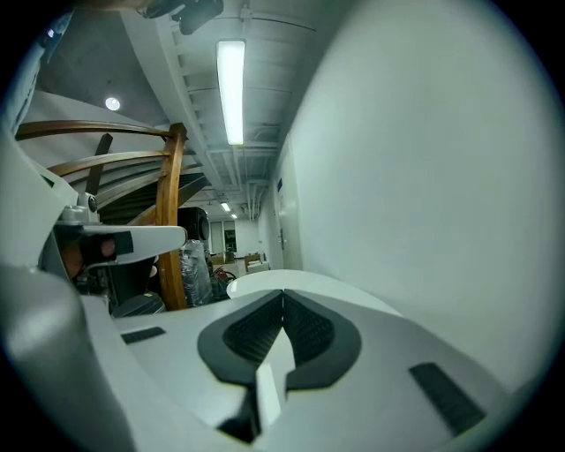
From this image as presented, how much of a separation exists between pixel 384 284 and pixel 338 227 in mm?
323

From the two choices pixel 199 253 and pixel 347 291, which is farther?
pixel 199 253

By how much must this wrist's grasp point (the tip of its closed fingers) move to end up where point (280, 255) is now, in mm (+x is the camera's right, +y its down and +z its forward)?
(-47, 414, 1857)

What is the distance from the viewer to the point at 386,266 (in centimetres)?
37.0

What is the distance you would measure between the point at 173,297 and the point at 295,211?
1.228 m

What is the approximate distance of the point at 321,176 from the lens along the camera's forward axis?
28.12 inches

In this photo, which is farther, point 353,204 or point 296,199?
point 296,199

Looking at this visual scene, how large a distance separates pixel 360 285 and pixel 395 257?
0.705 feet

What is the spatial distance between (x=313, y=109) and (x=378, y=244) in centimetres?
84.3

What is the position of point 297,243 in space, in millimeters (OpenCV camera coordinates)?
(121, 173, 1210)

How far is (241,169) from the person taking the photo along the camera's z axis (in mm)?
2079

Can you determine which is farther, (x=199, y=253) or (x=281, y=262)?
(x=281, y=262)

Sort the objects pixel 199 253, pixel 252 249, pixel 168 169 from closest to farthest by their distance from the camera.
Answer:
pixel 168 169
pixel 199 253
pixel 252 249

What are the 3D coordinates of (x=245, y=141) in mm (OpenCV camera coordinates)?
(-434, -946, 1353)

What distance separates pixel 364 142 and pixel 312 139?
0.445 metres

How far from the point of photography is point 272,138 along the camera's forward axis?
1589mm

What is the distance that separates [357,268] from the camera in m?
0.501

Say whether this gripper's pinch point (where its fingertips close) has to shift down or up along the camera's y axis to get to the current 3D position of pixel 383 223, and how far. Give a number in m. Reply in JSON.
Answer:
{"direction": "up", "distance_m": 0.055}

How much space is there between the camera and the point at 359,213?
18.86 inches

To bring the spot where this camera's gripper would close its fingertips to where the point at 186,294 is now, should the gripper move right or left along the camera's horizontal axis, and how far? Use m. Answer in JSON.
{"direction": "left", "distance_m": 0.987}

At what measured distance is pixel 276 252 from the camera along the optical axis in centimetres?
218.6

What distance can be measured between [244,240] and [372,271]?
394.1 cm

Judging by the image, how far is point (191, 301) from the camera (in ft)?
3.647

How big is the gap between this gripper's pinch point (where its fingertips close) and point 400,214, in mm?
414

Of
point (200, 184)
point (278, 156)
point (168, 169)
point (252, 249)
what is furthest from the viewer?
point (252, 249)

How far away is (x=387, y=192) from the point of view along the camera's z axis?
1.149 feet

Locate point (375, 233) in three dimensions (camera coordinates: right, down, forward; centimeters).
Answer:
(32.1, 3.2, 41.3)
